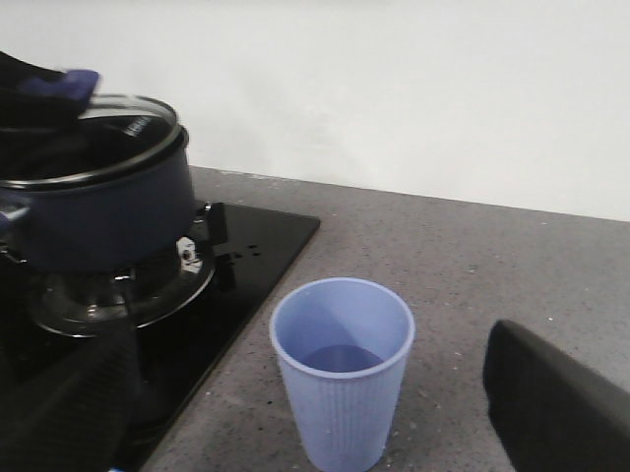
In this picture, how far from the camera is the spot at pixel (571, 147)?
roughly 53.4 cm
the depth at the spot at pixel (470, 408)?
roughly 35.1 cm
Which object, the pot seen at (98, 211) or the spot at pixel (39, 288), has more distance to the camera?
the spot at pixel (39, 288)
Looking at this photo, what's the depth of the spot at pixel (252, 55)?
roughly 60.8 cm
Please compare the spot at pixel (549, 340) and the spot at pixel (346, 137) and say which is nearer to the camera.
the spot at pixel (549, 340)
